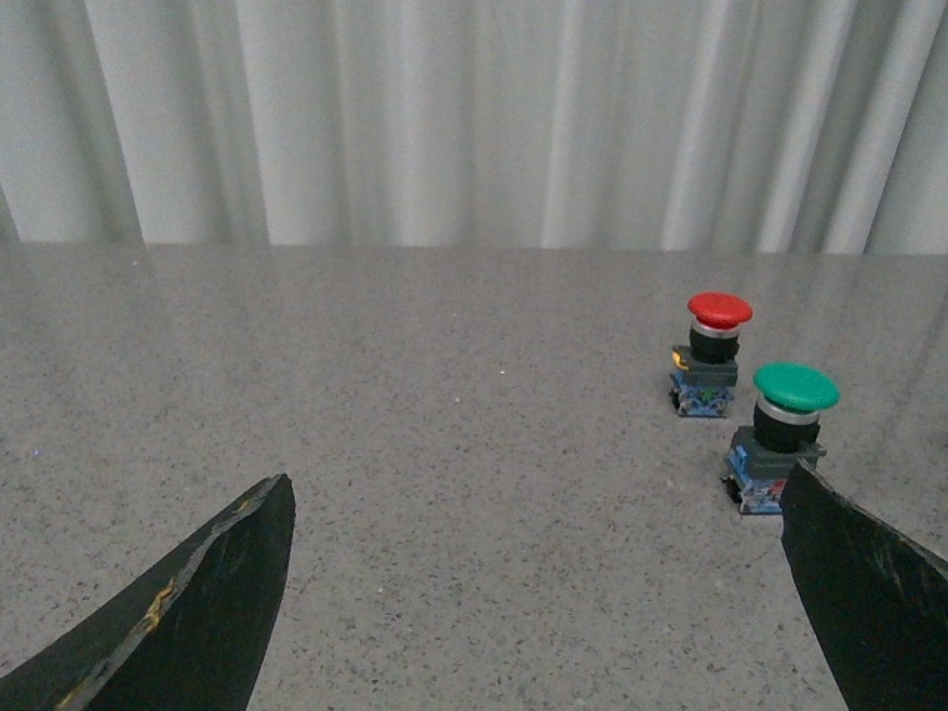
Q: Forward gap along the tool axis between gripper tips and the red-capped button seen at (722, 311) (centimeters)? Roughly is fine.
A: 24
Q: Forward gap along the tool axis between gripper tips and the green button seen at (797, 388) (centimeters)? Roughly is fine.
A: 16
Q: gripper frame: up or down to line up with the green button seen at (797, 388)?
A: down
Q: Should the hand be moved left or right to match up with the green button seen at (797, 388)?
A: right
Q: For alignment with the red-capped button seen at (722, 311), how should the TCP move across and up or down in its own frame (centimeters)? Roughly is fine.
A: 14 right and 8 down
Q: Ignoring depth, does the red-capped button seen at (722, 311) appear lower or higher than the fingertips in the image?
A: higher
